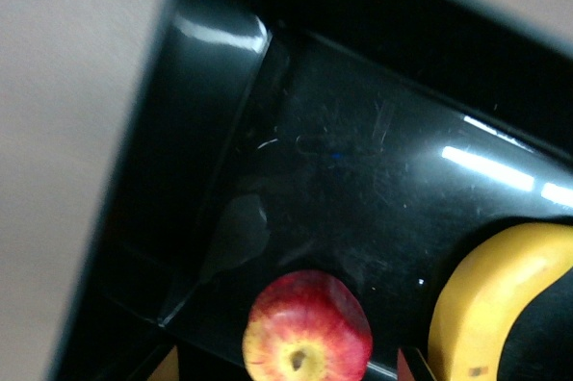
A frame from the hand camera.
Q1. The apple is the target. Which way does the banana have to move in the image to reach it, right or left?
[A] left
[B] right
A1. A

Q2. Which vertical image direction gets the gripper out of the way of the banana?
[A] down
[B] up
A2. A

